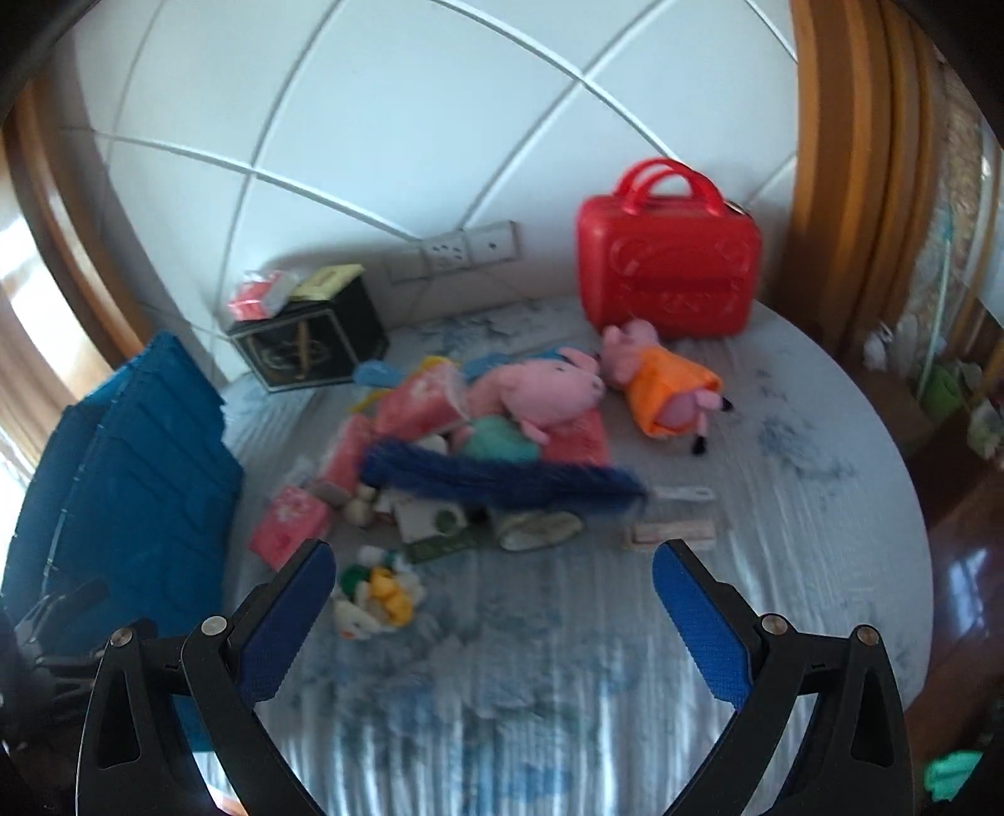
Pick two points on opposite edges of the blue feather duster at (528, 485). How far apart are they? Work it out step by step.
Real size ~ 31.9 cm
Endpoints: (362, 464), (643, 500)
Size in the image = sqrt((643 - 362)**2 + (500 - 464)**2) = 283 px
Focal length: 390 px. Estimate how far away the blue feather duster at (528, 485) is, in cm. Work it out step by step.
Distance = focal length * real size / size in the image = 390 * 31.9 / 283 = 44.0 cm
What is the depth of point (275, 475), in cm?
58.4
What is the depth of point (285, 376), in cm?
69.0
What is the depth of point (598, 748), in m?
0.28
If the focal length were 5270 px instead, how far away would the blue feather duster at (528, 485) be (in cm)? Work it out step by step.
Distance = focal length * real size / size in the image = 5270 * 31.9 / 283 = 594.0 cm
